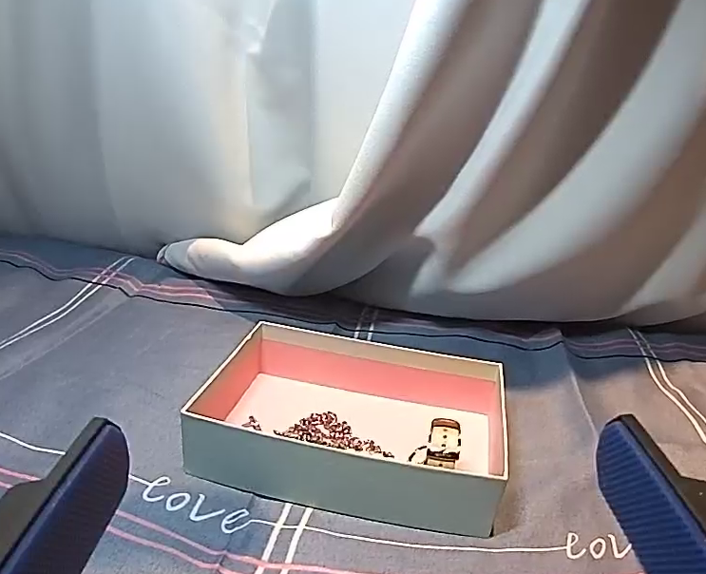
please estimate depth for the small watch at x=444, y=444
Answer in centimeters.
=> 33.8 centimeters
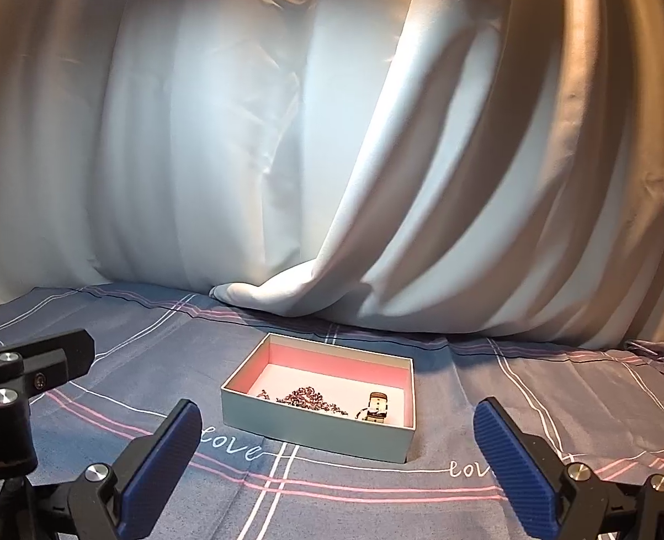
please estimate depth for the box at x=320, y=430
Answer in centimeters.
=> 30.9 centimeters
